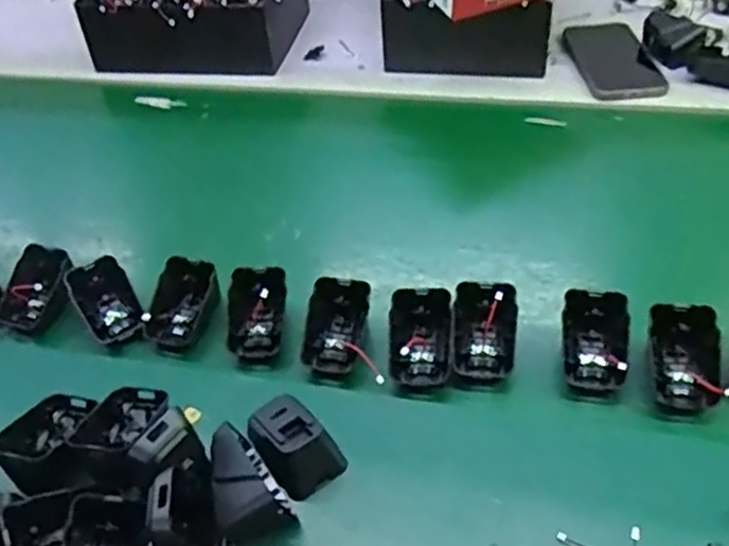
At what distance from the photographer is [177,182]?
0.819m

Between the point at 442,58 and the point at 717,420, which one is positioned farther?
the point at 442,58

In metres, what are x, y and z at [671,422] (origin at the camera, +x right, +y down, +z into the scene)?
(0.204, 0.099, 0.485)

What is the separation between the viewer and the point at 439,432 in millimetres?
483

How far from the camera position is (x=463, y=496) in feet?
1.460

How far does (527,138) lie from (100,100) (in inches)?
18.96

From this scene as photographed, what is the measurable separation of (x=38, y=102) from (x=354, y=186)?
37.6 cm

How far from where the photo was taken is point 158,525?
0.384 m

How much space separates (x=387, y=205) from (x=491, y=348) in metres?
0.307

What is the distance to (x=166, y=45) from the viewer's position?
80.4 centimetres

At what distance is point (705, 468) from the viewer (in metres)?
0.453

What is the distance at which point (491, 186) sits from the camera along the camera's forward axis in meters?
0.776

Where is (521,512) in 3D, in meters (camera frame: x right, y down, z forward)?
(0.094, 0.143, 0.434)

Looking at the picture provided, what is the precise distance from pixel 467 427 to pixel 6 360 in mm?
369

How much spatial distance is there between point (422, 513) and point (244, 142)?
0.494m

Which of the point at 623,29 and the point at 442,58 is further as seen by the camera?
the point at 623,29

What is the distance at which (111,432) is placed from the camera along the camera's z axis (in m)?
0.491

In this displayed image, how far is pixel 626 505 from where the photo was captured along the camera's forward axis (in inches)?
17.09

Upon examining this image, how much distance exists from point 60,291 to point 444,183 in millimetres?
397

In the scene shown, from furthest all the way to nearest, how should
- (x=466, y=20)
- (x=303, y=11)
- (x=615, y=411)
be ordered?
(x=303, y=11) → (x=466, y=20) → (x=615, y=411)

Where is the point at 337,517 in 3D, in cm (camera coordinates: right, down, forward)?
(-1.7, 15.1, 44.5)

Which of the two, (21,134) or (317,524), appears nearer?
(317,524)

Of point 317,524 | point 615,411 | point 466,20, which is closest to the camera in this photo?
point 317,524
